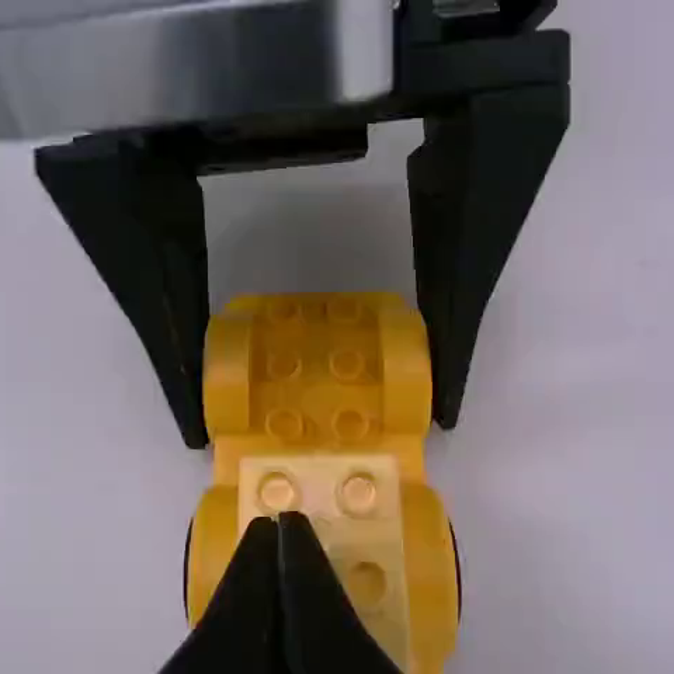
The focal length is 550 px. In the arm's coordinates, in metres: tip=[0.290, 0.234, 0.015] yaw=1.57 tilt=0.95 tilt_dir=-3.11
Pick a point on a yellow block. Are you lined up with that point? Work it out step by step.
Yellow block: at (318, 379)
Where the gripper would land, going straight down: (292, 577)
Offset right in the image ≈ 0.008 m
Offset up in the image ≈ 0.044 m
Image right, in the arm's axes = (cos(yaw), sin(yaw)) = (cos(1.57), sin(1.57)) = (0.001, 1.000)
Image up, in the arm's axes = (-sin(yaw), cos(yaw)) = (-1.000, 0.001)
Move = offset right * image right + offset up * image up = 0.008 * (0.001, 1.000) + 0.044 * (-1.000, 0.001) = (-0.044, 0.008) m
New position = tip + move = (0.290, 0.234) + (-0.044, 0.008) = (0.246, 0.242) m
Length of the move = sqrt((-0.044)^2 + 0.008^2) = 0.045 m
Lined up (within 0.02 m)? 0.045 >= 0.02, so no
